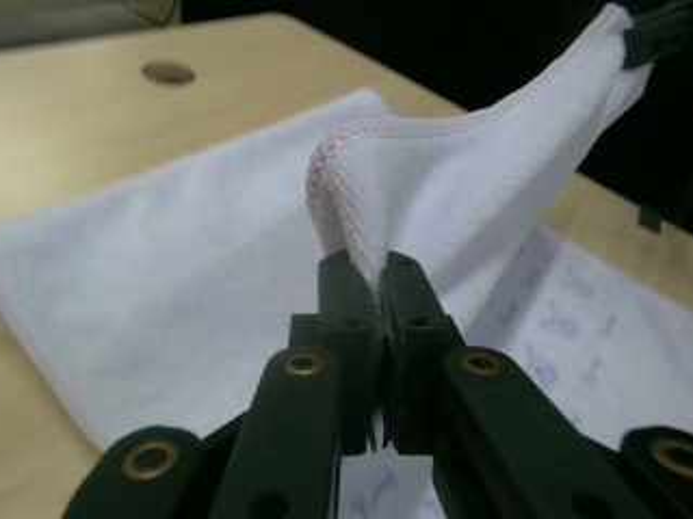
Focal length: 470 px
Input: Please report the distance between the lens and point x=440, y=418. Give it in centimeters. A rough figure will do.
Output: 8 cm
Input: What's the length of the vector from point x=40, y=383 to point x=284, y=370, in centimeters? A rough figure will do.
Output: 19 cm
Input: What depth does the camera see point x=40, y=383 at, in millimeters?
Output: 208 mm
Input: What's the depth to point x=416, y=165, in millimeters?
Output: 164 mm
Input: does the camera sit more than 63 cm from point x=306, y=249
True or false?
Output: false
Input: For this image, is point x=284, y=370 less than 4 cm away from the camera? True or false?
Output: false
